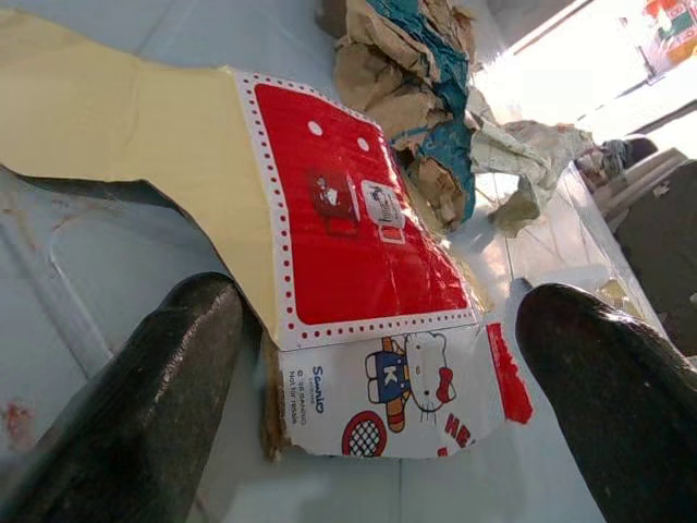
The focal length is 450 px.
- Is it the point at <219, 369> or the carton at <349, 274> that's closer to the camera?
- the point at <219, 369>
